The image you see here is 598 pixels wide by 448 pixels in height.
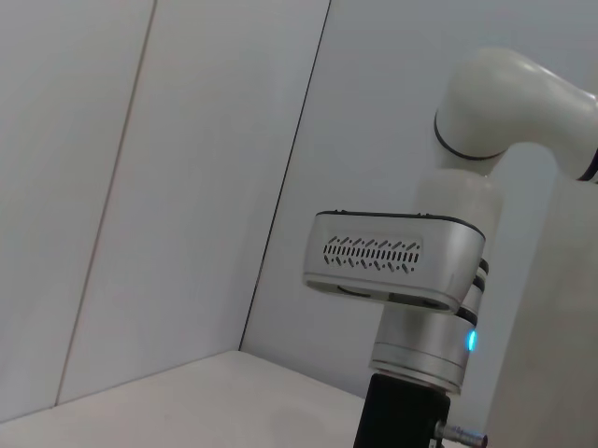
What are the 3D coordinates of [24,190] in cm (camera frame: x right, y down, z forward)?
(-20.7, -2.8, 44.5)

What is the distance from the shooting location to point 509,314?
2.546ft

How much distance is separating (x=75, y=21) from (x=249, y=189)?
0.359m

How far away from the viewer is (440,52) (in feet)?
2.658

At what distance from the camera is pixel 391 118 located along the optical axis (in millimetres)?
822

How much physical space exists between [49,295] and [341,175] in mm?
462

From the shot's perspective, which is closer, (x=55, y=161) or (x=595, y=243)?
(x=55, y=161)

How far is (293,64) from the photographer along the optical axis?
0.800 m

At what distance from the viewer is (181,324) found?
692 mm

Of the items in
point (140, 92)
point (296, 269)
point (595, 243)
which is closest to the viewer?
point (140, 92)

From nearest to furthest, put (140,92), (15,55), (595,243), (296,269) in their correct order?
(15,55), (140,92), (296,269), (595,243)

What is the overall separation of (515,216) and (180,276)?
45.4cm

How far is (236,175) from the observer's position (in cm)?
73.0

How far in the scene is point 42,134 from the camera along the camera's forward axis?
1.464 feet

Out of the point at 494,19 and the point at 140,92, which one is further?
the point at 494,19

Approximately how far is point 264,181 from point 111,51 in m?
0.346

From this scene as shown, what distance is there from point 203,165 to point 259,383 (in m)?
0.290

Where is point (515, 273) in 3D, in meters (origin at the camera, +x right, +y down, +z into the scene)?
(0.302, 0.063, 0.777)

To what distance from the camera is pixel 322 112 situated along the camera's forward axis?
2.772 ft

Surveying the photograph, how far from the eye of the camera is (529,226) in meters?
0.777

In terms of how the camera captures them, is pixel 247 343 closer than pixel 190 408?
No

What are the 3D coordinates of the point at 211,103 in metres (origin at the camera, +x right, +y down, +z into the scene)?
(-0.091, -0.139, 0.640)

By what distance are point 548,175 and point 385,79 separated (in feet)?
0.851
